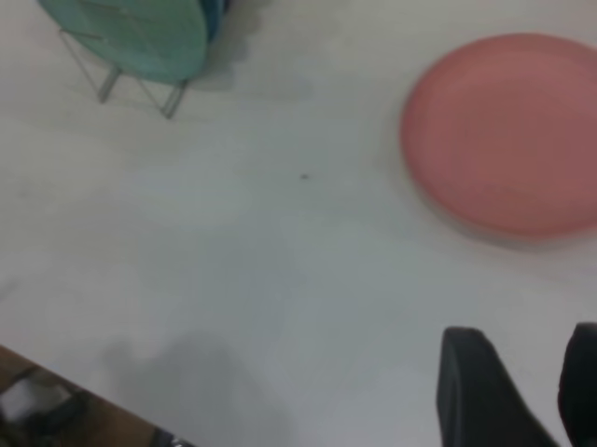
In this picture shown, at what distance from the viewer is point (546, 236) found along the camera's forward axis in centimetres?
44.1

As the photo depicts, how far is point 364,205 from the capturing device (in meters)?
0.49

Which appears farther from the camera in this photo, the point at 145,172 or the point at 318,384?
the point at 145,172

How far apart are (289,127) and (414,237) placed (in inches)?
6.54

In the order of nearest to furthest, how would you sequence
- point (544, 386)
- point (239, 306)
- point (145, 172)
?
point (544, 386), point (239, 306), point (145, 172)

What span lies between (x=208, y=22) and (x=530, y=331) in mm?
399

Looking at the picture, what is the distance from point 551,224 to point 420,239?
0.326ft

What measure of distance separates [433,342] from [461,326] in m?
0.02

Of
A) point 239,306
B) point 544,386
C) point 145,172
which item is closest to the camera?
point 544,386

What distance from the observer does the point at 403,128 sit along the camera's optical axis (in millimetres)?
502

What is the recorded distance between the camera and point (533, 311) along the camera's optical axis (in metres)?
0.42

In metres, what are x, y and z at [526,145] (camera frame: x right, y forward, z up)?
(0.194, 0.477, 0.069)

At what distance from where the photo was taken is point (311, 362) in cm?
43.8

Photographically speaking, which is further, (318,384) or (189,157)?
(189,157)

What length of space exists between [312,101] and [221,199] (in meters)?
0.13

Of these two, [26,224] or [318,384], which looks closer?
[318,384]

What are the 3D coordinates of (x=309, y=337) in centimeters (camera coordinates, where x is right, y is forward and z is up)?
(1.2, 44.7, -8.6)

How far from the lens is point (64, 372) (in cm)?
47.9

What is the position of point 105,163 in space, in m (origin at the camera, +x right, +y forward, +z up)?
(-0.188, 0.571, 0.065)

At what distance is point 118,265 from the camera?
514 mm

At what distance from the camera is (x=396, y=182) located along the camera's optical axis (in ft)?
1.62

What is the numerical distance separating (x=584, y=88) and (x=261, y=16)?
0.33 metres

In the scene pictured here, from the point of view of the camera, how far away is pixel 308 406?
424mm
